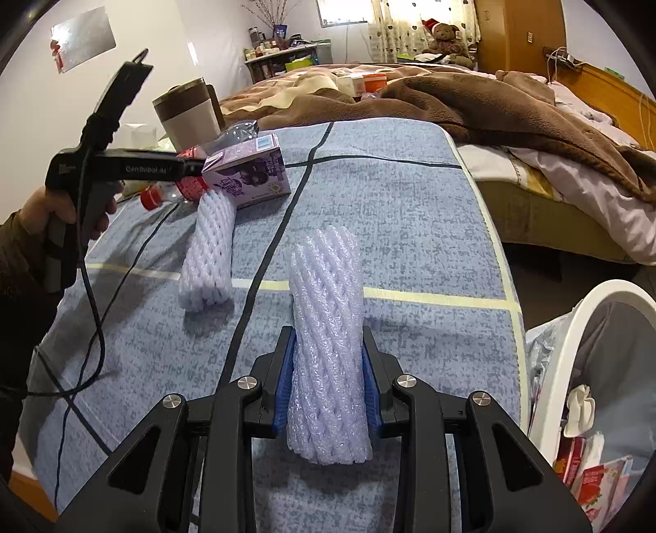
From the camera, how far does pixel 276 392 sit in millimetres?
74

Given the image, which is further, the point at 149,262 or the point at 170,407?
the point at 149,262

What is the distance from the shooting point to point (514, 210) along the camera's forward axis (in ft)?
1.337

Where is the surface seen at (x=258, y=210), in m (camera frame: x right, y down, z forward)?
(-0.056, -0.054, 0.213)

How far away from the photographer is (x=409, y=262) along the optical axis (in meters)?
0.148

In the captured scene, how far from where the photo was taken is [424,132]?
26.6cm

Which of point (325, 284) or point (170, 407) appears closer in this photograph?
point (170, 407)

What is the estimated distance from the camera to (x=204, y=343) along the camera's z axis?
0.457 ft

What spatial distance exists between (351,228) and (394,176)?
2.96 inches

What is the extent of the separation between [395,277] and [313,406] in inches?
3.47

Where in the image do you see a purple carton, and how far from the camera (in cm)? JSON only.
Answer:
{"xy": [250, 172], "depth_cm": 19.5}

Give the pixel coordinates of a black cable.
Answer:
(94,312)

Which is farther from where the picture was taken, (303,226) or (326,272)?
(303,226)

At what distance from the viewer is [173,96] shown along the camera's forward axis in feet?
0.774

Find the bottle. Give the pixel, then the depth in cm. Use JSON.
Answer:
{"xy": [172, 191], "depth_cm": 25.0}

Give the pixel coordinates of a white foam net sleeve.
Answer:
(326,328)

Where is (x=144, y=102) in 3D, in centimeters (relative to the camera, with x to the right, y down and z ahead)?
(-104.4, -99.7, 94.4)

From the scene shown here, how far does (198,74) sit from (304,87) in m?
1.383

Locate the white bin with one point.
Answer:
(591,304)

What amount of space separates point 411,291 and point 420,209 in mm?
77

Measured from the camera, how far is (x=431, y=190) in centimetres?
18.7

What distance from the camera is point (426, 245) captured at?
0.502ft
